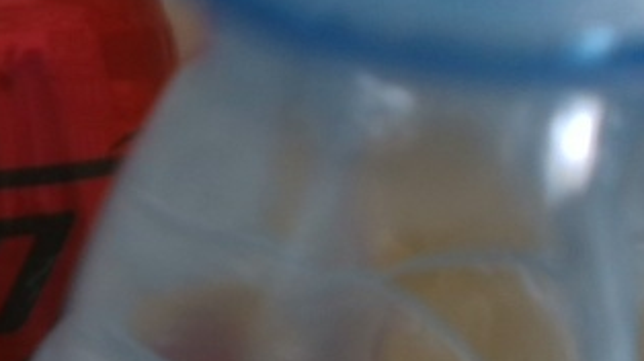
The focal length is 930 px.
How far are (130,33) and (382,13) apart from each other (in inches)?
3.72

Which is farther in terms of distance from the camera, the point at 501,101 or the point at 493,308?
the point at 501,101

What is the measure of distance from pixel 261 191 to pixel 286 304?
40mm

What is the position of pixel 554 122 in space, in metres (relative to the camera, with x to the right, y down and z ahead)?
(0.061, -0.015, 0.247)

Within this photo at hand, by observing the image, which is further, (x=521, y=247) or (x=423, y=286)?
(x=521, y=247)

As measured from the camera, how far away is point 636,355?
0.192 meters

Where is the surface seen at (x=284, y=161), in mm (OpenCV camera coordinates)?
(-9, -5, 231)

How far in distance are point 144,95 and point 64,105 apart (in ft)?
0.055

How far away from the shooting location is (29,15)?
0.164 metres

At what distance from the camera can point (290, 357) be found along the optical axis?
17.2cm

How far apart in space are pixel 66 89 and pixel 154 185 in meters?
0.042

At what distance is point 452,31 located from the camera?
256 mm

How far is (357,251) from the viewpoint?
0.695ft

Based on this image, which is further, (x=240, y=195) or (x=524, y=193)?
(x=524, y=193)

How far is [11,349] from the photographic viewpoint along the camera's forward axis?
167mm

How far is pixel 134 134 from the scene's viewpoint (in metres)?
0.172

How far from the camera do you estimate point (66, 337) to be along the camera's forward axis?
0.531 ft

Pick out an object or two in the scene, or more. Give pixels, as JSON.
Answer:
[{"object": "water bottle", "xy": [409, 292]}]
